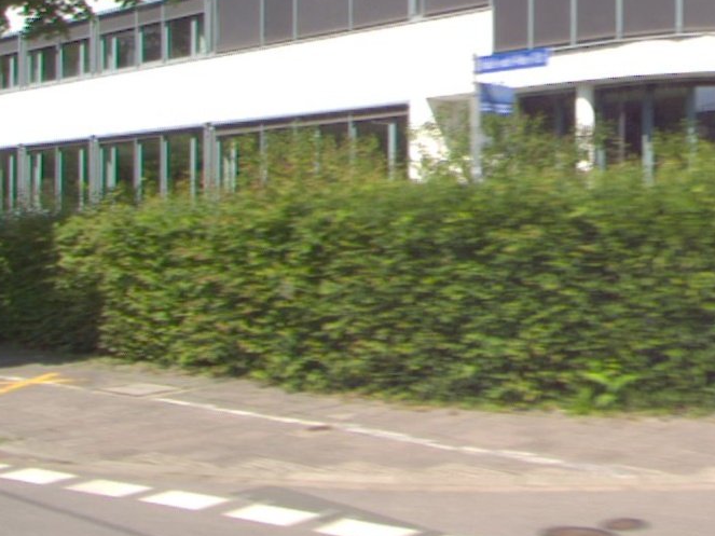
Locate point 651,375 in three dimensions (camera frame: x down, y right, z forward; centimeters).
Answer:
(90, 248, 879)

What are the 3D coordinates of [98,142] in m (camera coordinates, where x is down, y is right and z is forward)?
(-3.21, -6.55, 30.25)

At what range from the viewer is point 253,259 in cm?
1095

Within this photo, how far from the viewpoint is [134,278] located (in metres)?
12.8

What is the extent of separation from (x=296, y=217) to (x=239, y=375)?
2092mm

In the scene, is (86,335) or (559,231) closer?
(559,231)

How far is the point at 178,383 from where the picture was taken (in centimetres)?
1147

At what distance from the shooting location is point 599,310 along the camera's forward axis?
8.75 m

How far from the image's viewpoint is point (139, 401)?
34.0 feet

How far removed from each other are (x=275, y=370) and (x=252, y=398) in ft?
2.82

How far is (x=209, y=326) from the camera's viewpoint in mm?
11506

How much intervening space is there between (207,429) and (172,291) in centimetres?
358

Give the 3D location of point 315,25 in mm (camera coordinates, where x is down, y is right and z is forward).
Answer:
(-5026, -849, 23510)

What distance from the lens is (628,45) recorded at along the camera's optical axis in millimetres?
17340

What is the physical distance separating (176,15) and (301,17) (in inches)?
188

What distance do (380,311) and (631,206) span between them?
2531mm

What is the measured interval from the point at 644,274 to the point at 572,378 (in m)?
1.12

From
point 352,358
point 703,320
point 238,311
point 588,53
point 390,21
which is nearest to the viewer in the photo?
point 703,320

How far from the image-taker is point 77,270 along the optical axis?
13604 mm

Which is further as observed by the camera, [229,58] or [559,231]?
[229,58]

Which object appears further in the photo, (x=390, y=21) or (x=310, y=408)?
(x=390, y=21)

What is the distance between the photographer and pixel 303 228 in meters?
10.5

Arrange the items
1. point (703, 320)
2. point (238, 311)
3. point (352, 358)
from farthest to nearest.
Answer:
point (238, 311), point (352, 358), point (703, 320)
